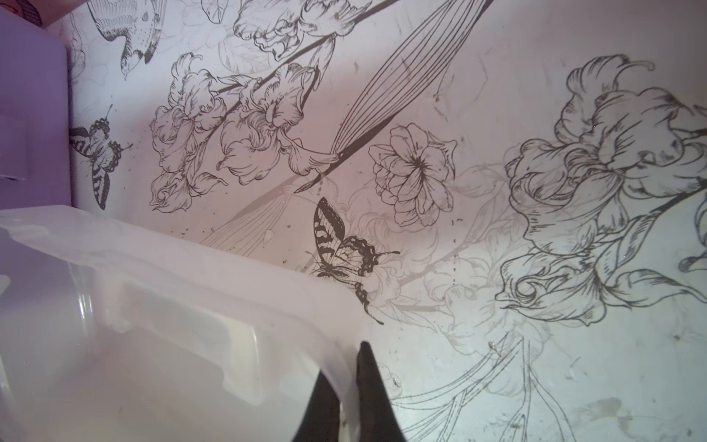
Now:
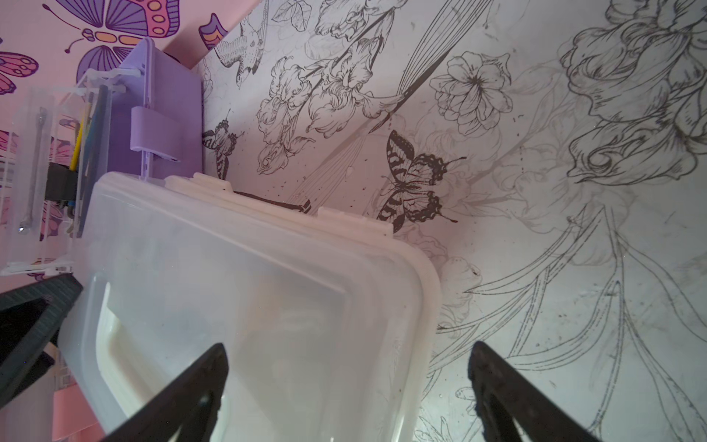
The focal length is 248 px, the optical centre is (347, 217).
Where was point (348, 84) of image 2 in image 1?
[273, 120]
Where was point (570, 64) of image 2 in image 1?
[514, 175]
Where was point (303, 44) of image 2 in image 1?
[217, 43]
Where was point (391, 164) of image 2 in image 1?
[318, 239]
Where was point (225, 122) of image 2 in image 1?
[105, 122]
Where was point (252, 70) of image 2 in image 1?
[144, 56]
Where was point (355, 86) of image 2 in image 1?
[281, 125]
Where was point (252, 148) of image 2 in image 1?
[143, 170]
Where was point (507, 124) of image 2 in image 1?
[445, 225]
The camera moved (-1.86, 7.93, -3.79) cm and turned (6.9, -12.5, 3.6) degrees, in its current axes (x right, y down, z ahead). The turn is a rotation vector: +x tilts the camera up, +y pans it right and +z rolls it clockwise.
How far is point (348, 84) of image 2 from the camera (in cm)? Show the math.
Same point in image 1: (273, 120)
Lens distortion: small, but non-square pixels can throw off triangulation
Estimated depth ≈ 24.7 cm
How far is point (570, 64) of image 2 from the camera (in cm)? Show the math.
Same point in image 1: (514, 175)
Lens distortion: small, but non-square pixels can throw off triangulation
Estimated depth ≈ 16.3 cm
